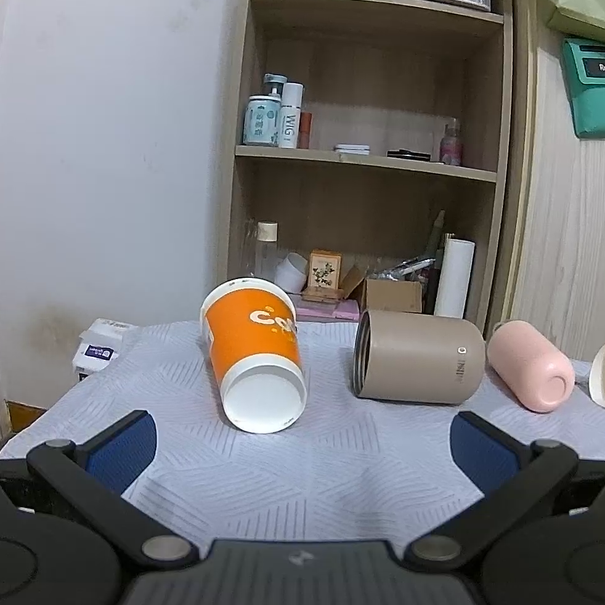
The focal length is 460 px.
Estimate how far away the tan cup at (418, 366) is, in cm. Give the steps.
True size ≈ 7.2 cm
Endpoints: (416, 402), (423, 315)
Size in the image = √((423 − 416)² + (402 − 315)²) = 87 px
Distance = focal length × true size / size in the image = 460 × 7.2 / 87 = 38.1 cm
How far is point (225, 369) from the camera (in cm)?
31.9
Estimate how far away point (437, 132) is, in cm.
95.7
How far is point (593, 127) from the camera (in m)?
0.600
